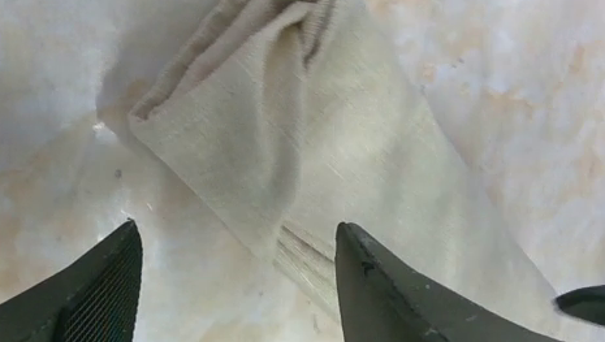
3D dist the surface at (427,328) to the surface at (191,60)	4.5 inches.
proximity winner the surface at (579,324) vs the surface at (284,321)	The surface at (284,321).
greater camera distance (the surface at (413,90), the surface at (25,74))	The surface at (413,90).
more distant of the surface at (194,109) / the surface at (427,328)	The surface at (194,109).
depth reading for the surface at (191,60)	6.6 inches.
spatial distance the surface at (579,324) to the surface at (413,90)	11.5 inches.
measured distance the surface at (194,109) to the surface at (25,74)	1.8 inches.
